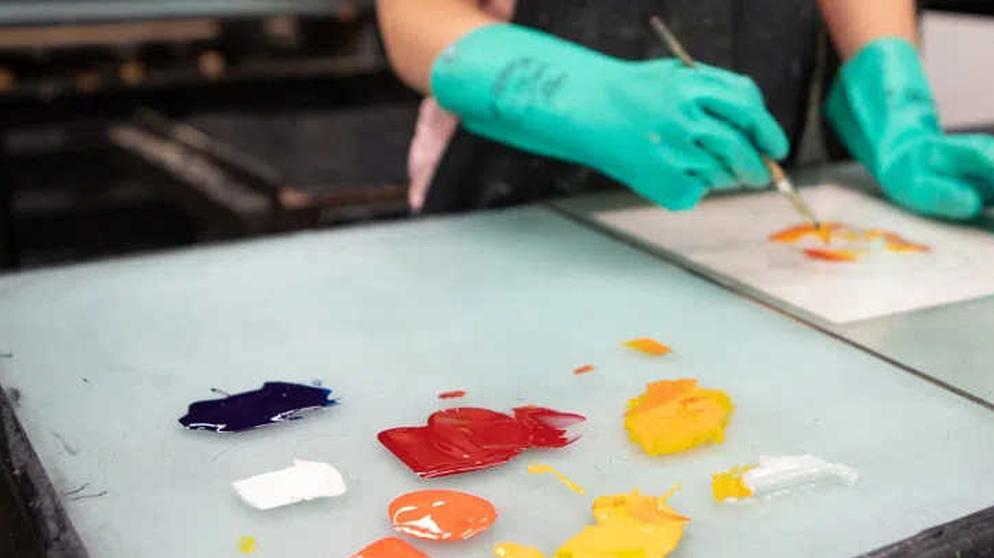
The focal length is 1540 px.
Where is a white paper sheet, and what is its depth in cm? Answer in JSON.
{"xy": [847, 284], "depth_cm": 105.9}
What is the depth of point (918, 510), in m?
0.777
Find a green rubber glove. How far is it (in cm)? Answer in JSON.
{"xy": [610, 112], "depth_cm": 108.0}
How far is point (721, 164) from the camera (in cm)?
108.4
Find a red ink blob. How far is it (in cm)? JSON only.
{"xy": [477, 437], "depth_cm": 83.7}
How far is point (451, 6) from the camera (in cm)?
117.1
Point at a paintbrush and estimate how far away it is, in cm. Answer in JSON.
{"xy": [765, 157], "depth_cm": 110.8}
